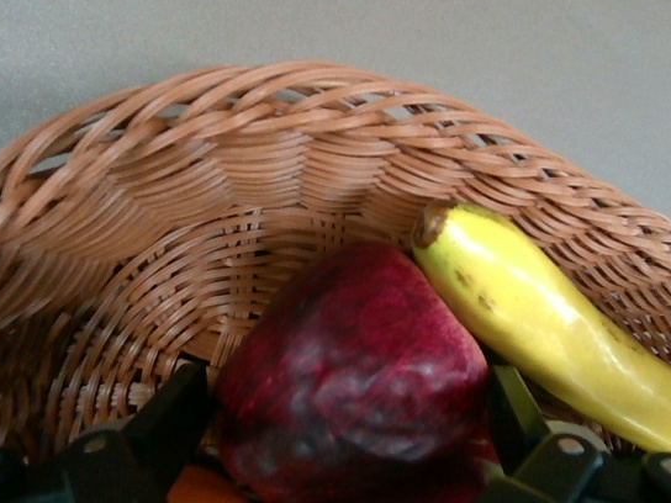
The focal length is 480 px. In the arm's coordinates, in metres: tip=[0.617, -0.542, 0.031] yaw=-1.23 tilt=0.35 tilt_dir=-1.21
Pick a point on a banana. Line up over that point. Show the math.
Banana: pixel (535, 332)
Where the gripper would land: (348, 393)
Error right in the picture: about 0.051 m
Error up in the picture: about 0.024 m
Picture right, in the arm's axes = (cos(yaw), sin(yaw)) = (cos(-1.23), sin(-1.23)) = (0.334, -0.942)
Picture up, in the arm's axes = (-sin(yaw), cos(yaw)) = (0.942, 0.334)
Move = error right * picture right + error up * picture up = 0.051 * (0.334, -0.942) + 0.024 * (0.942, 0.334) = (0.040, -0.040) m
Target = tip + move = (0.617, -0.542) + (0.040, -0.040) = (0.657, -0.582) m
Length of the move = sqrt(0.040^2 + (-0.040)^2) = 0.057 m
Lined up before moving (within 0.02 m)? 0.057 >= 0.02, so no
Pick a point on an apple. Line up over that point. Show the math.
Apple: pixel (352, 369)
Where the gripper would land: (348, 393)
Error right in the picture: about -0.009 m
Error up in the picture: about 0.025 m
Picture right, in the arm's axes = (cos(yaw), sin(yaw)) = (cos(-1.23), sin(-1.23)) = (0.334, -0.942)
Picture up, in the arm's axes = (-sin(yaw), cos(yaw)) = (0.942, 0.334)
Move = error right * picture right + error up * picture up = -0.009 * (0.334, -0.942) + 0.025 * (0.942, 0.334) = (0.021, 0.017) m
Target = tip + move = (0.617, -0.542) + (0.021, 0.017) = (0.638, -0.525) m
Length of the move = sqrt(0.021^2 + 0.017^2) = 0.027 m
Lined up before moving (within 0.02 m)? 0.027 >= 0.02, so no
